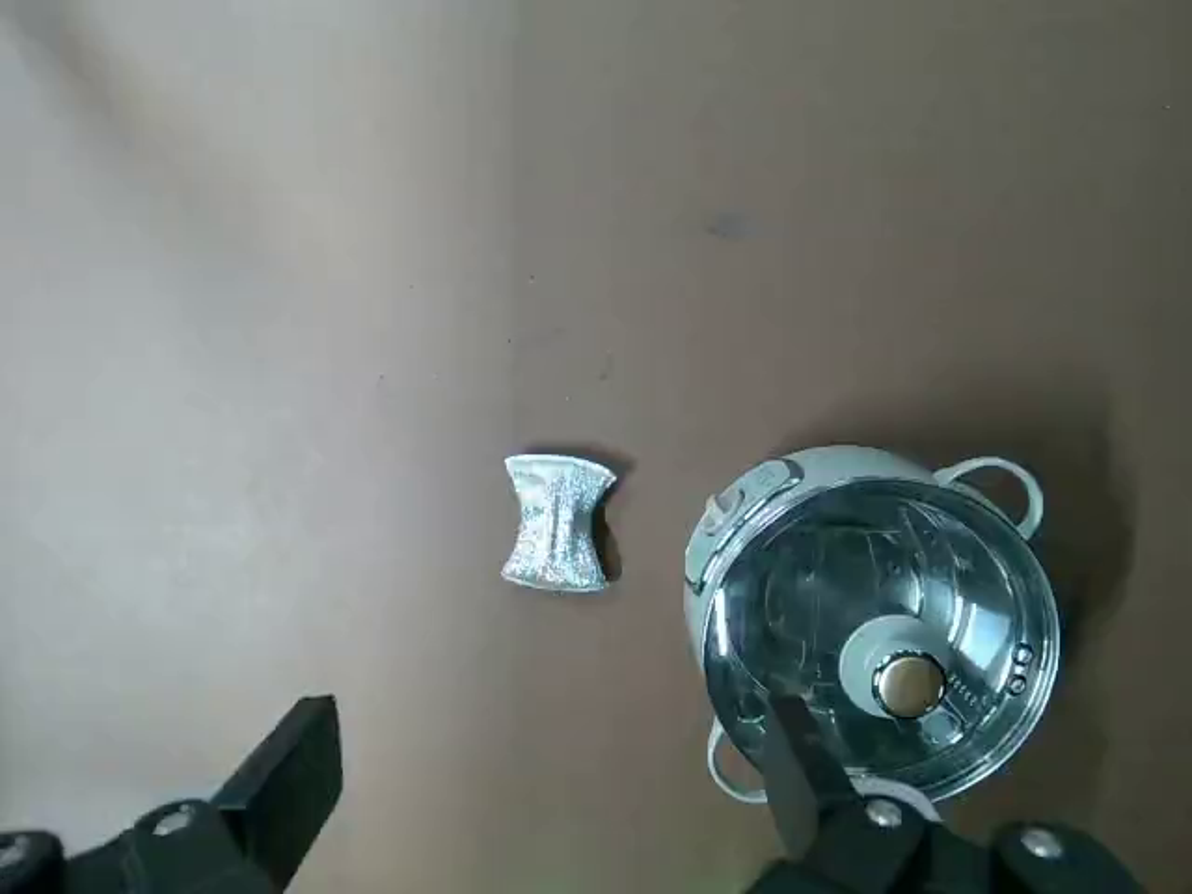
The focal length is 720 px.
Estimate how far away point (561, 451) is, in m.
0.616
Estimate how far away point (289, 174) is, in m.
0.597
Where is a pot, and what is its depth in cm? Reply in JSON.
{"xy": [859, 585], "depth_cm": 59.5}
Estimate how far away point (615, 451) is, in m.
0.613
